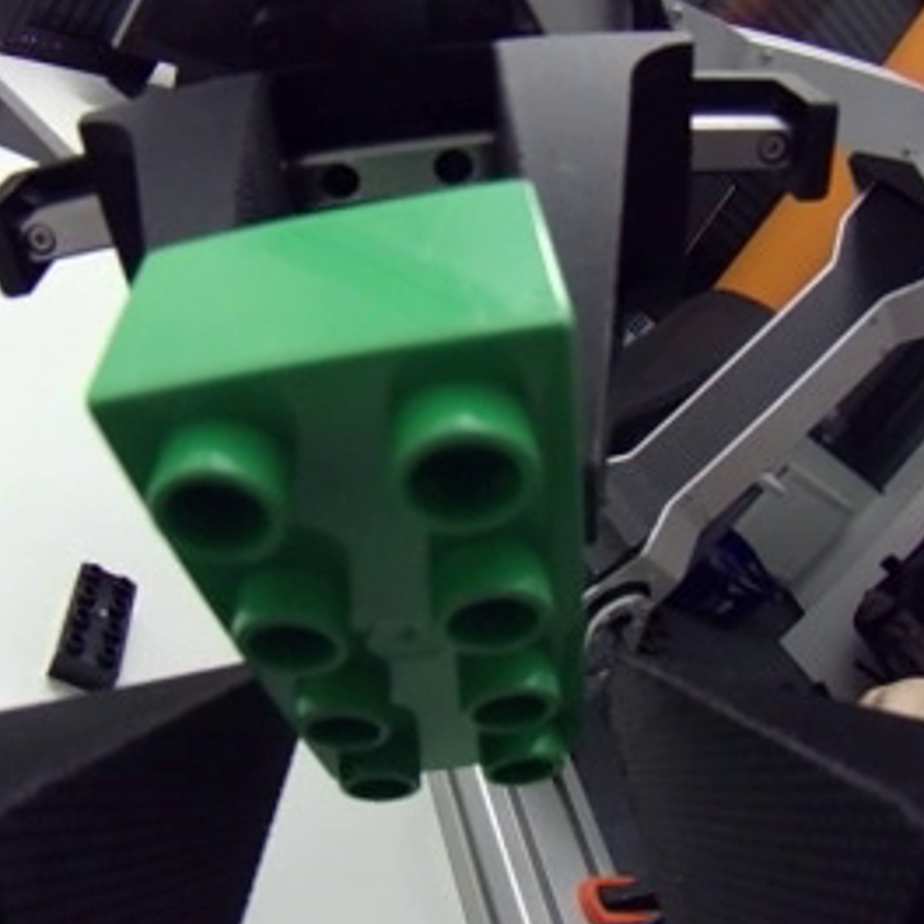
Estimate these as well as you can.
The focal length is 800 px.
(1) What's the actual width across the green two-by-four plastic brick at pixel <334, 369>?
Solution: 28 millimeters.
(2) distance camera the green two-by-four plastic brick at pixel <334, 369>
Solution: 47 millimeters.
